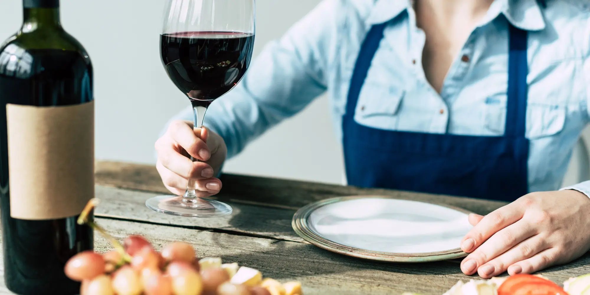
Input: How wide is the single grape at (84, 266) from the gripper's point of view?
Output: 2.0 cm
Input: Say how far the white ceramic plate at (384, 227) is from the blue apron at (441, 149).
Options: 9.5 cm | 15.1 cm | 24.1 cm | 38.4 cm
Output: 38.4 cm
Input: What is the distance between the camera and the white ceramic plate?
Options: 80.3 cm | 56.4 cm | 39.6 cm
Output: 80.3 cm
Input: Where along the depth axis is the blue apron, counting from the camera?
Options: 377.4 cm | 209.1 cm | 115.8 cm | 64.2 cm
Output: 115.8 cm
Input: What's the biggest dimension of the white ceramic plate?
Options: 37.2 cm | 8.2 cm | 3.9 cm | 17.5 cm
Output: 17.5 cm
